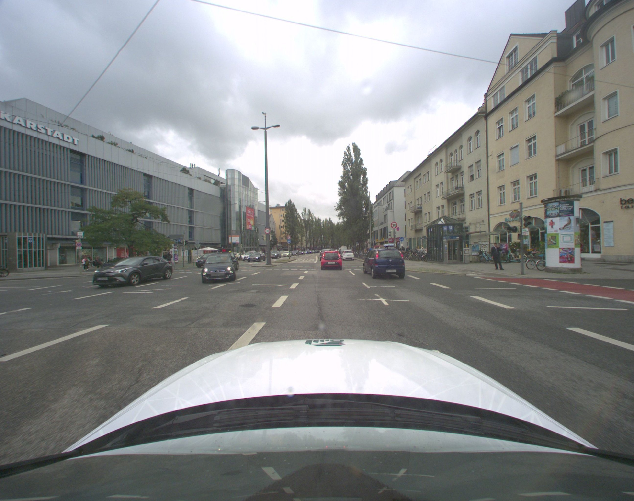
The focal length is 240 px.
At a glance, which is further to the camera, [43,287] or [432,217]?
[432,217]

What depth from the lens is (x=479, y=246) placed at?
66.4 feet

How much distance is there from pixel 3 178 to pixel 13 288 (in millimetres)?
29473

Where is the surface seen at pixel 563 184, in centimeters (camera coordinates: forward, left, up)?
(2074, -2116, 561)

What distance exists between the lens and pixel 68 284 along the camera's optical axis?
44.7 feet

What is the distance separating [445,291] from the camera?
830cm

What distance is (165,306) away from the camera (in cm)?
682

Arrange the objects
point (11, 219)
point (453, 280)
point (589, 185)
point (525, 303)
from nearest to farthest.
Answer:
point (525, 303) < point (453, 280) < point (589, 185) < point (11, 219)

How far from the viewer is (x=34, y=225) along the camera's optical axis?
31855 millimetres

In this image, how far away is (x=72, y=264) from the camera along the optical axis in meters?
37.0

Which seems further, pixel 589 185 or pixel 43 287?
pixel 589 185

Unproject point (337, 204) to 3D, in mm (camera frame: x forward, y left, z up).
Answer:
(67692, -4720, 12546)

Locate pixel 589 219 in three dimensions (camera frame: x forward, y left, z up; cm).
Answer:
(1749, -1977, 215)

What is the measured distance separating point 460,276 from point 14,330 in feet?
52.6

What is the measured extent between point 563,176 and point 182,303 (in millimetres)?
29746

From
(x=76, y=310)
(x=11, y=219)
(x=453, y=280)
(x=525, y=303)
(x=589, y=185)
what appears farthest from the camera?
(x=11, y=219)

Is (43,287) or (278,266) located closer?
(43,287)

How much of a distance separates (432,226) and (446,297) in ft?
53.5

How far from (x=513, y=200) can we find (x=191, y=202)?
63.8 meters

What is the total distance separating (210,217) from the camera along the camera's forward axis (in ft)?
214

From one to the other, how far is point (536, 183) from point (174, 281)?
104 ft

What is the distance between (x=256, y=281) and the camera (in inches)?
470

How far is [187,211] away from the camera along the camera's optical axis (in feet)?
189
